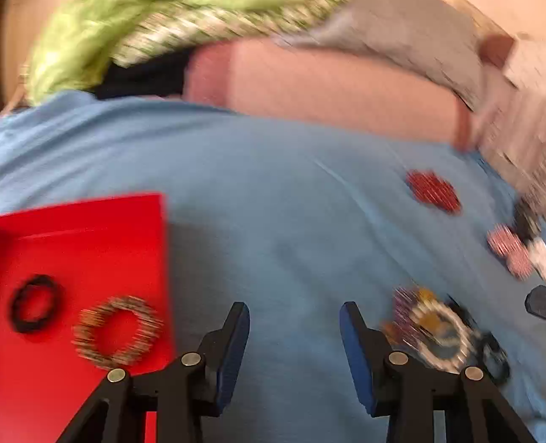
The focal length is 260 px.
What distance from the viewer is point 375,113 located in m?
0.57

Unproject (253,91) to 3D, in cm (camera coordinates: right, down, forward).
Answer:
(-4.7, -28.4, 51.9)

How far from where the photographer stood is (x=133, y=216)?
223 mm

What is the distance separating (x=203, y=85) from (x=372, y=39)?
40.6cm

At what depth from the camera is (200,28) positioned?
17.01 inches

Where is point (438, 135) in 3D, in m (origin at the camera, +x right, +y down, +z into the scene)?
(0.465, -0.258, 0.608)

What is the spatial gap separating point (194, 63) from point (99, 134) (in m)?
0.28

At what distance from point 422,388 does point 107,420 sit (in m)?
0.09

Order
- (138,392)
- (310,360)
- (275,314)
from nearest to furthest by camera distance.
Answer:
(138,392), (310,360), (275,314)

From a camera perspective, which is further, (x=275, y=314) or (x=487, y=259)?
(x=487, y=259)

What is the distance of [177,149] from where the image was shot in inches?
13.96

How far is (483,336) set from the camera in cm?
18.1

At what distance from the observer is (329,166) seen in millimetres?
384

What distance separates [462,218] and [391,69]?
430 millimetres

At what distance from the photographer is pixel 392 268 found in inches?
9.58

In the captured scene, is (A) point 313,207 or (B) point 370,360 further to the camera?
(A) point 313,207

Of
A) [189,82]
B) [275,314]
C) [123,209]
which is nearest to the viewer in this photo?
[275,314]

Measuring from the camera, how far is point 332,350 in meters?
0.17

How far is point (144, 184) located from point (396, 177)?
384mm

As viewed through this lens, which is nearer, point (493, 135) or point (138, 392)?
point (138, 392)

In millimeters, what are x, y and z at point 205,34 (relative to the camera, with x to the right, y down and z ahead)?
(-157, -411, 446)

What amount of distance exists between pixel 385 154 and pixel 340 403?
46.1 cm

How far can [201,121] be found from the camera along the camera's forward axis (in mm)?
447
